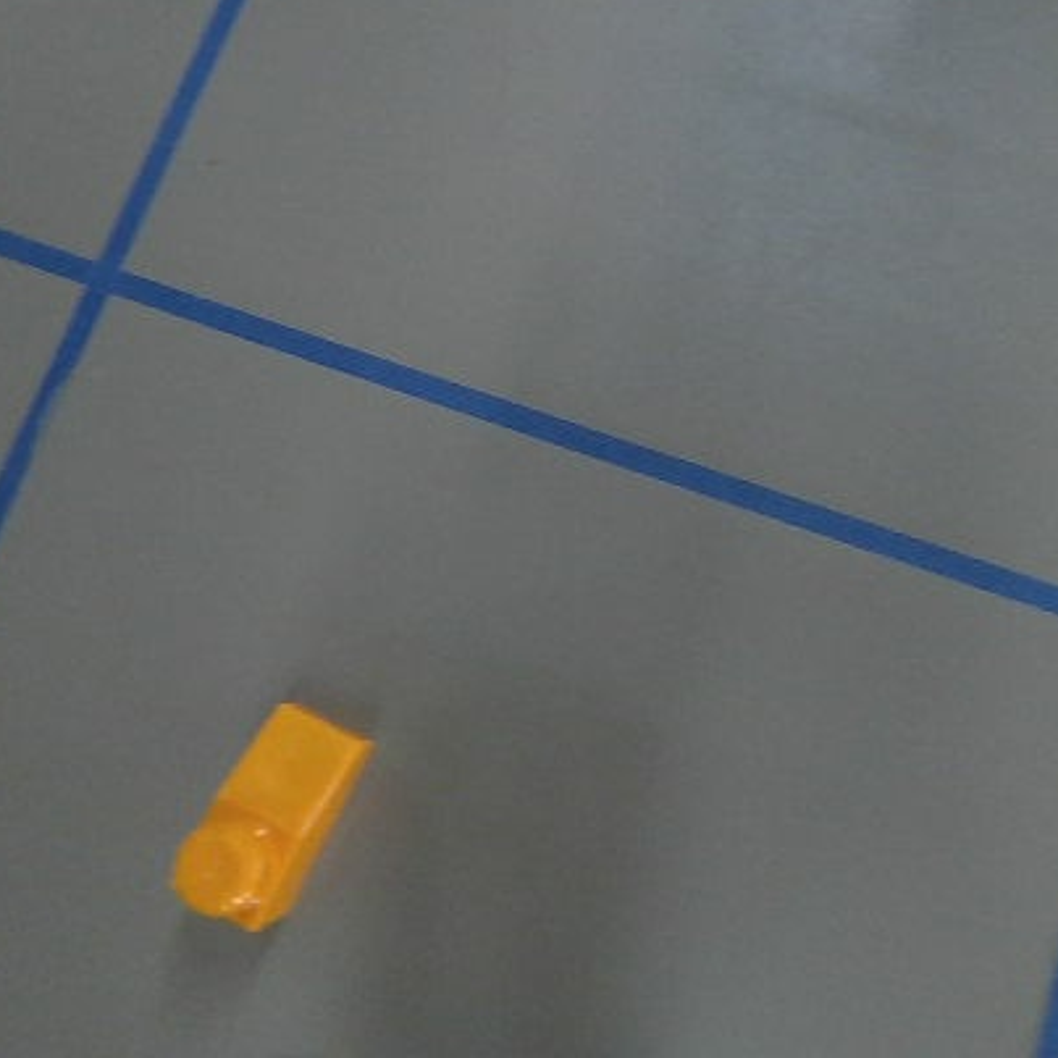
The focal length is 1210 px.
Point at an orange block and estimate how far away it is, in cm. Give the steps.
Pixel: (242, 867)
Edges: (216, 917), (318, 718)
Apparent span = sqrt((318 - 216)**2 + (917 - 718)**2) = 224 px
Real span ~ 6.7 cm
Distance = focal length * real span / apparent span = 1210 * 6.7 / 224 = 36.2 cm
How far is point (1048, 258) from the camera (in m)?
0.45
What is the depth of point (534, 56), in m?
0.47
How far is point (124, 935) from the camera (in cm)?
40.8
